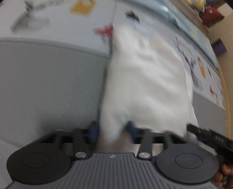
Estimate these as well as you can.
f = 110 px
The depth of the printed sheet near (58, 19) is 19.1 centimetres.
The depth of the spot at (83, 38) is 20.3 centimetres.
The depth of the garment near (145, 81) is 18.0 centimetres.
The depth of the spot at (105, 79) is 19.9 centimetres.
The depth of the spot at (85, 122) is 16.7 centimetres.
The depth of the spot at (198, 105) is 32.1 centimetres.
